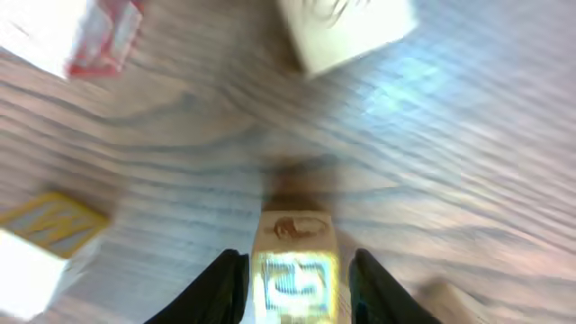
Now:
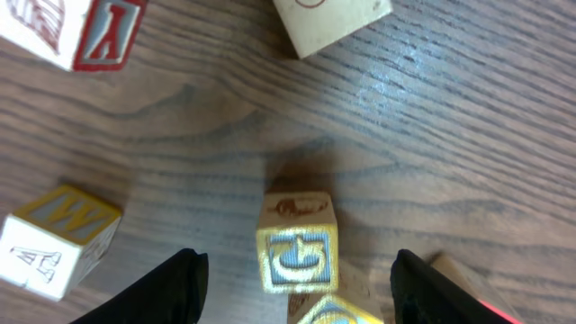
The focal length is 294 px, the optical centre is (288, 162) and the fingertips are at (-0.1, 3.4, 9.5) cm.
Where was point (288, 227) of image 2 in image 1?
[285, 251]
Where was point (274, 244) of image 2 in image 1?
[269, 267]
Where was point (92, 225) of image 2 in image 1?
[78, 235]
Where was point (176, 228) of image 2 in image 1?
[168, 240]
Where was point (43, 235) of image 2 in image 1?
[23, 247]
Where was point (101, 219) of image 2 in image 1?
[87, 228]
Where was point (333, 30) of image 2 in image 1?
[348, 46]
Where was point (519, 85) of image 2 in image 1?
[541, 111]
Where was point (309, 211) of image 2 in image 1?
[308, 233]
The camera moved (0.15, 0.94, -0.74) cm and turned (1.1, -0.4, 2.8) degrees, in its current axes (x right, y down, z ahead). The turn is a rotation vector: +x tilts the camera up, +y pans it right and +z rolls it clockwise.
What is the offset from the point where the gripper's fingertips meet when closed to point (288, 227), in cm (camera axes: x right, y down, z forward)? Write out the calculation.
Match in image 1: (285, 251)
Lens distortion: small
Corrected for the turn = (285, 251) rotated by (-1.1, 0.4, -2.8) degrees = (292, 257)
Disparity in y = 257 - 227 = 30 px
Pixels from centre = 257 - 162 = 95 px
Depth = (focal length * move down - pixels from centre * move ahead) / disparity = (294 * 0.94 - 95 * (-0.74)) / 30 = (276.36 - (-70.3)) / 30 = 346.66 / 30 = 11.6 cm
Right of the camera = (x - centre x) * depth / focal length = (288 - 288) * 11.6 / 294 = 0.0 cm
Down from the camera = (y - centre y) * depth / focal length = (227 - 162) * 11.6 / 294 = 2.6 cm
From the fingertips = (right, down, depth) - fingertips = (0.0, 2.6, 11.6) - (-0.1, 3.4, 9.5) = (0.1, -0.8, 2.1) cm
Between the fingers? no
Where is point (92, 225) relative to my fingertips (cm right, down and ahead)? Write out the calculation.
Match in image 1: (78, 235)
Lens distortion: small
Corrected for the turn = (78, 235) rotated by (-1.1, 0.4, -2.8) degrees = (84, 251)
Disparity in y = 251 - 225 = 26 px
Pixels from centre = 251 - 162 = 89 px
Depth = (focal length * move down - pixels from centre * move ahead) / disparity = (294 * 0.94 - 89 * (-0.74)) / 26 = (276.36 - (-65.86)) / 26 = 342.22 / 26 = 13.2 cm
Right of the camera ~ -9.0 cm
Down from the camera ~ 2.9 cm
From the fingertips = (right, down, depth) - fingertips = (-9.0, 2.9, 13.2) - (-0.1, 3.4, 9.5) = (-8.9, -0.5, 3.7) cm
Between the fingers? no
